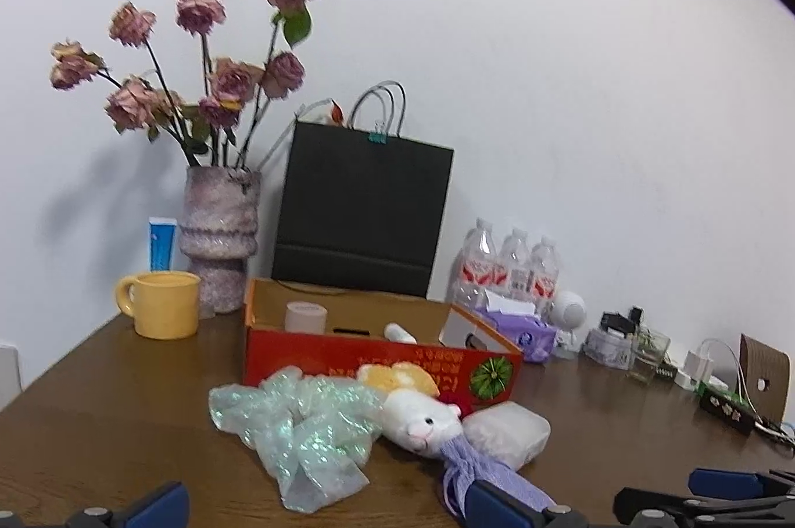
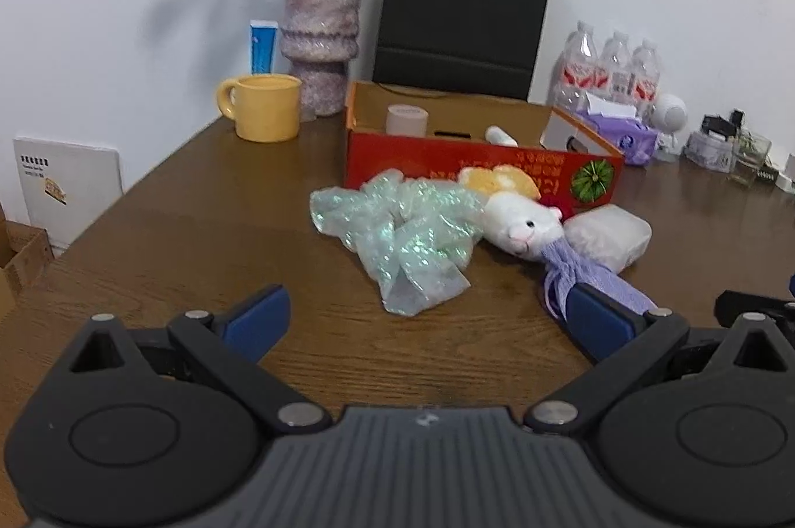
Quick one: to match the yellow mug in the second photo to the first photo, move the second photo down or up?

down

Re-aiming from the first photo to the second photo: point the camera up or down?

down

